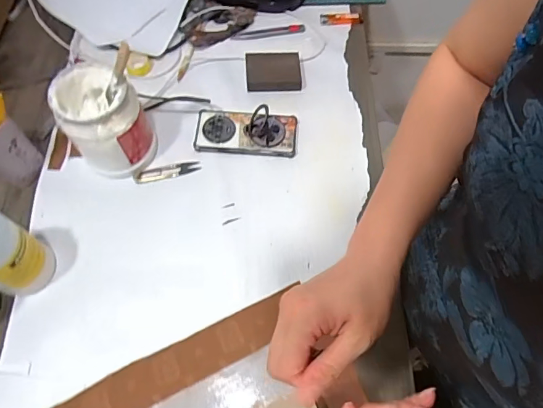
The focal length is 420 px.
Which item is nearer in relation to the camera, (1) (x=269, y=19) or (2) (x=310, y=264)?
(2) (x=310, y=264)

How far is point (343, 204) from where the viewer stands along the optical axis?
2.232ft

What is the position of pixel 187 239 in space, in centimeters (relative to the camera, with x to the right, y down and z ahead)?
(-13.0, 5.5, 66.0)

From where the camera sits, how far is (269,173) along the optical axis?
709 mm

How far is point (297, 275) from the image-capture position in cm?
63.3

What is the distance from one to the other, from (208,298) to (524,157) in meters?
0.490

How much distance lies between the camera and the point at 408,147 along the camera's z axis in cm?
35.3

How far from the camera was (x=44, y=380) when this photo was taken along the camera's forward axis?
1.879 ft

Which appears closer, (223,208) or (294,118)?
(223,208)

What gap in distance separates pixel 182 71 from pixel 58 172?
0.947 ft

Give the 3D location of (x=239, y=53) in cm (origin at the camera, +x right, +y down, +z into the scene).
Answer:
(-6.4, -30.0, 84.2)

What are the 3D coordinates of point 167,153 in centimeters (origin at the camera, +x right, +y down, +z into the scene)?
(-17.6, -8.6, 72.5)

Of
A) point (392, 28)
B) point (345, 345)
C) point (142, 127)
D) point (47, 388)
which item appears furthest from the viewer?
point (392, 28)

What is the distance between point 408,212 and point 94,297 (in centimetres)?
47.9

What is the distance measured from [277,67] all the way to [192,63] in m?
0.166

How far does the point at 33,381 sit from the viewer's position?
1.871 ft

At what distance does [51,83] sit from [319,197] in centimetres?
42.8

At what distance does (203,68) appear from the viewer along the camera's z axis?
2.699 ft

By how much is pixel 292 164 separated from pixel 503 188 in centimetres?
49.9

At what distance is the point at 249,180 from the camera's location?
70.5 centimetres

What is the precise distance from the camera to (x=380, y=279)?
12.58 inches

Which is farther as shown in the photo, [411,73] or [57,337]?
[411,73]

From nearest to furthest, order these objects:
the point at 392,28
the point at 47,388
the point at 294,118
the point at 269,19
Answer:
the point at 47,388
the point at 294,118
the point at 269,19
the point at 392,28
